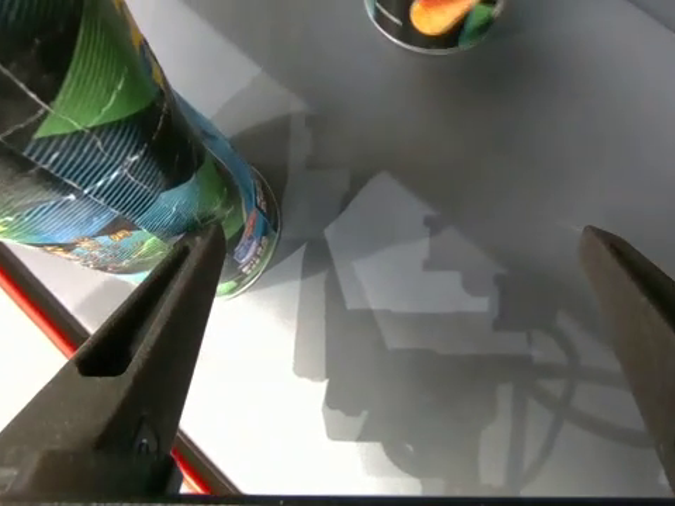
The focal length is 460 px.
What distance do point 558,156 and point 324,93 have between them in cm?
12.4

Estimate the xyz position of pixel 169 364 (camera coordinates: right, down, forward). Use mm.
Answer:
(-32, 22, 91)

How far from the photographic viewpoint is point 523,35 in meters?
0.241

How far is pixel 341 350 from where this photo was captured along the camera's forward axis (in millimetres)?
205

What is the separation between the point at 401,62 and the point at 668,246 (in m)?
0.163

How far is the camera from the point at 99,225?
4.27 inches

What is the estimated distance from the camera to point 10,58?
7.0cm

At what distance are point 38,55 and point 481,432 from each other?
0.635 feet

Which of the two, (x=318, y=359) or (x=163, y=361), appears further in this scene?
(x=318, y=359)

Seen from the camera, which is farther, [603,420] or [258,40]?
[258,40]

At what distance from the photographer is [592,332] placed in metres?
0.201

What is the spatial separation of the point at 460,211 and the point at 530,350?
0.237 feet

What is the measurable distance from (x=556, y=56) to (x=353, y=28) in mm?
110

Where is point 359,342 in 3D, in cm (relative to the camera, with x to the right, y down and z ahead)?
(1.0, 4.0, 20.6)

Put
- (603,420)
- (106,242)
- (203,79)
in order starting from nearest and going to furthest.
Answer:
(106,242) < (603,420) < (203,79)

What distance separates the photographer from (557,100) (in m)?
0.231

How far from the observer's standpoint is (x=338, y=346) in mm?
206

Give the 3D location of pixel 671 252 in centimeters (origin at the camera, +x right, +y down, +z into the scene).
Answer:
(16.1, 0.0, 20.9)

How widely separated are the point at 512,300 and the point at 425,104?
109mm

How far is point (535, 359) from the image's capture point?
0.200 metres

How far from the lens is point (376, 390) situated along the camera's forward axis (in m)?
0.200

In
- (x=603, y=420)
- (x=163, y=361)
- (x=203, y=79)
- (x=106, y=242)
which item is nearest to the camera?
(x=163, y=361)
